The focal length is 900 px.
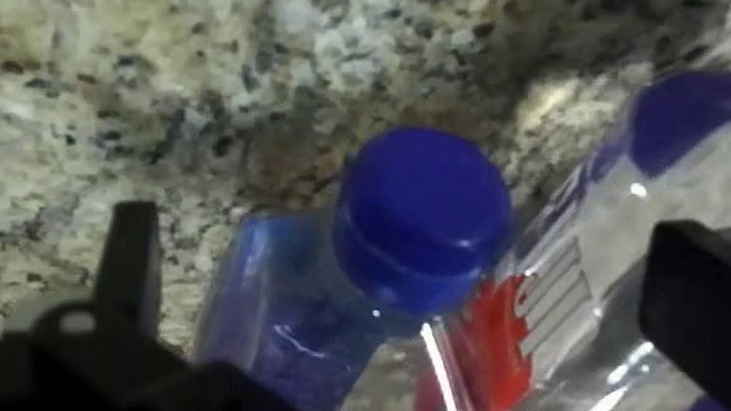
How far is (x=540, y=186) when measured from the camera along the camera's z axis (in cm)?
23.0

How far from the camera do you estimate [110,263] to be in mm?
129

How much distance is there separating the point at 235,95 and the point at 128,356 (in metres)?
0.090

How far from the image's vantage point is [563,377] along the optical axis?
0.190 meters

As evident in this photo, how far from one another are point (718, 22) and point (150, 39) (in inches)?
4.48

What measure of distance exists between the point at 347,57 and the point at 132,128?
1.92 inches

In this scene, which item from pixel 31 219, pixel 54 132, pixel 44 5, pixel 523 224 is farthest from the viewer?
pixel 523 224

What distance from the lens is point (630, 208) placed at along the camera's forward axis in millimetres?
182

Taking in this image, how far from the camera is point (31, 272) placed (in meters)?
0.228

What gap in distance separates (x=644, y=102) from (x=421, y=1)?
2.05 inches

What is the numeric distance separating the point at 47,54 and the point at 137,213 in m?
0.045

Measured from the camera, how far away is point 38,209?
207 millimetres

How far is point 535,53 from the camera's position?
0.190 meters

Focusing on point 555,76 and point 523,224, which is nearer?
point 555,76

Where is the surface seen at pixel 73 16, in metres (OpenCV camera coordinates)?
(-0.054, -0.035, 0.161)

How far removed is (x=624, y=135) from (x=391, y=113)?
47mm

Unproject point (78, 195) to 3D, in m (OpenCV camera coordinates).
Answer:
(-0.067, -0.002, 0.204)

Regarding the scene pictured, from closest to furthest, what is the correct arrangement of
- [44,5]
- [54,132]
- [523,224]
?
[44,5]
[54,132]
[523,224]

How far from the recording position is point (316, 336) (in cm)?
17.3

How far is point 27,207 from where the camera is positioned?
8.10 inches

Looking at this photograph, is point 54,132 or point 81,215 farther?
point 81,215

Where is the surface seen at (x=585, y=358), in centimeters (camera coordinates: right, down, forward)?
(4.2, 3.0, 18.7)
